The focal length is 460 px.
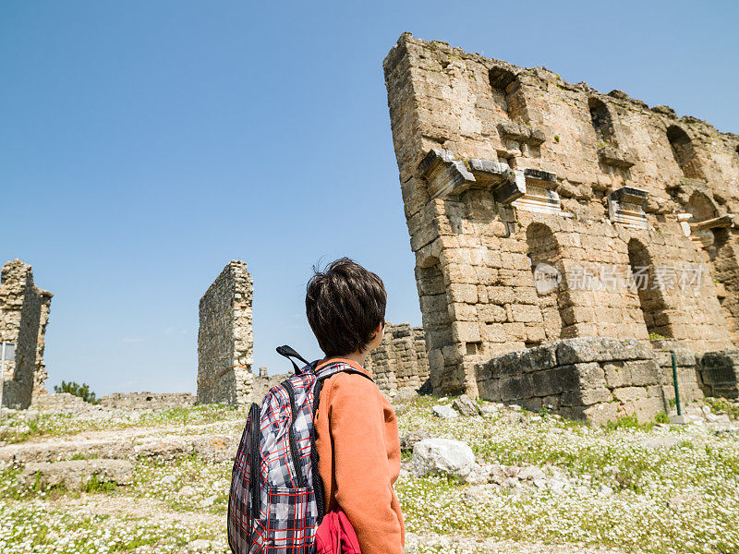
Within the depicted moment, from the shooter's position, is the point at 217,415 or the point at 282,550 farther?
the point at 217,415

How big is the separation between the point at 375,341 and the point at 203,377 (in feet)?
51.7

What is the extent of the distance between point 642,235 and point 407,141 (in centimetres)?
675

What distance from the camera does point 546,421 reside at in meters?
6.46

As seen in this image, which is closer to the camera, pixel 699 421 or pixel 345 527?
pixel 345 527

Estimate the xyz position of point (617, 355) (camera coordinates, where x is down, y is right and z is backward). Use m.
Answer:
(1.14, 3.58, -6.67)

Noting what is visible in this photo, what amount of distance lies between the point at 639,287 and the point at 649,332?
1165 mm

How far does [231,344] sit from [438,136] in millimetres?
7461

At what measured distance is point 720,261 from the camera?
1334cm

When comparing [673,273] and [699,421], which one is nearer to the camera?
[699,421]

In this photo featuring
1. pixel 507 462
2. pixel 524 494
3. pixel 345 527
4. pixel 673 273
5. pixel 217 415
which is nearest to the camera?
pixel 345 527

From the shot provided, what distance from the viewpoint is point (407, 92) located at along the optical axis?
10086 mm

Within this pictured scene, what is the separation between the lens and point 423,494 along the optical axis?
4.20m

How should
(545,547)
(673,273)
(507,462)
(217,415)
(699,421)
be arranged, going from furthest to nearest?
(673,273)
(217,415)
(699,421)
(507,462)
(545,547)

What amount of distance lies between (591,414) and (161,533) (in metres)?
5.31

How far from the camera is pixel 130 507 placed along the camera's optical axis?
163 inches

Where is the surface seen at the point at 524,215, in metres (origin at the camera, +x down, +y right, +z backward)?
(-1.36, 3.42, -10.21)

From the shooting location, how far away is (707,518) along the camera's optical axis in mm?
3717

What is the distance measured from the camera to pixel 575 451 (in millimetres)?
5133

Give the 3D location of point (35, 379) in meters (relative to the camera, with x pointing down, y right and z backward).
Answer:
(3.15, -10.32, -14.28)

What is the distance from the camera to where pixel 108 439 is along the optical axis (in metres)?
6.72

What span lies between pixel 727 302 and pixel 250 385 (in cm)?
1338

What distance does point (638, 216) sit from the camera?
39.6 feet
